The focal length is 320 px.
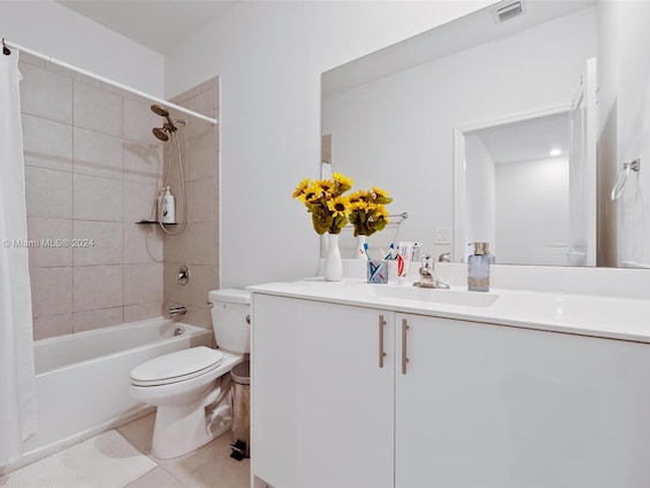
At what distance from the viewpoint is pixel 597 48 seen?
108 centimetres

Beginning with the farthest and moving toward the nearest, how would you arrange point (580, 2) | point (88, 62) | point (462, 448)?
point (88, 62), point (580, 2), point (462, 448)

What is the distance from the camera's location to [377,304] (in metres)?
0.91

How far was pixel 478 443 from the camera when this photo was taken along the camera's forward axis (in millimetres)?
767

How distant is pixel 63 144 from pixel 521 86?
2540mm

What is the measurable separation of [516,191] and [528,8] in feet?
2.15

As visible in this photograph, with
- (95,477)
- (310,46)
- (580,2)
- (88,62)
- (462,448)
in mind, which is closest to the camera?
(462,448)

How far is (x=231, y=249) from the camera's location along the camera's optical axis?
2.07 meters

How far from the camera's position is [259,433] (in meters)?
1.19

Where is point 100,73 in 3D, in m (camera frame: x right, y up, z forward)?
(-1.58, 1.20, 2.18)

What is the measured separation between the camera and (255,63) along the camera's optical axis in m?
1.92

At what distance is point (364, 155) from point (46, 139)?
1.98 metres

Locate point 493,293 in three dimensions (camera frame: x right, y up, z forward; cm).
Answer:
(56, -17, 108)

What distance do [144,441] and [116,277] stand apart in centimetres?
117

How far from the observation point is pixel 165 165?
251cm

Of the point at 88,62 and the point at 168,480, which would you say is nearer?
the point at 168,480

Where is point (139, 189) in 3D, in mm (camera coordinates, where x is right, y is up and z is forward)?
(-1432, 417, 2389)

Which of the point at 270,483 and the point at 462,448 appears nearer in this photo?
the point at 462,448

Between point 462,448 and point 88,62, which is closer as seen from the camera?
point 462,448

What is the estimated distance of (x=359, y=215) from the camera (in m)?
1.39

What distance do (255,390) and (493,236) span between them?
1.08 m

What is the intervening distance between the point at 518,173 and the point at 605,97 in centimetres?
33

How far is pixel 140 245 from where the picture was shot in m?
2.38
